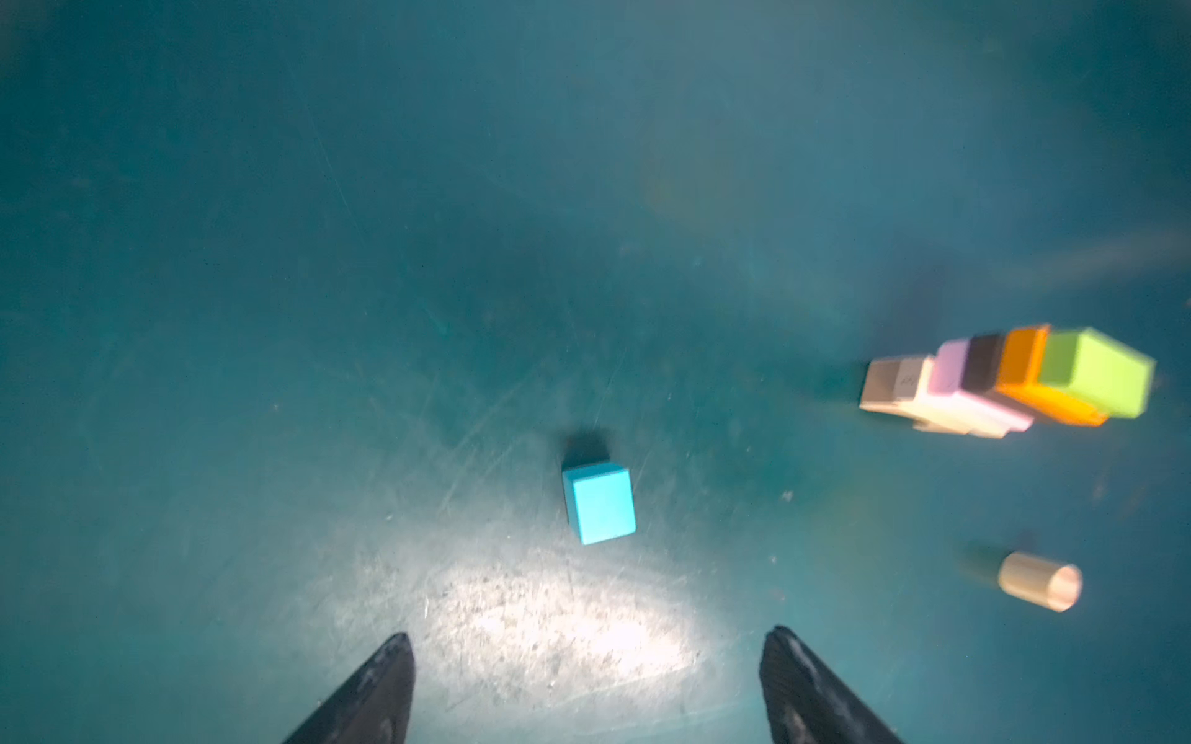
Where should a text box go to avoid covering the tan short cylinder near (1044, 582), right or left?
left

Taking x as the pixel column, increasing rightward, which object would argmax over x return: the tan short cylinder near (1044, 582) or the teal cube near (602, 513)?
the tan short cylinder

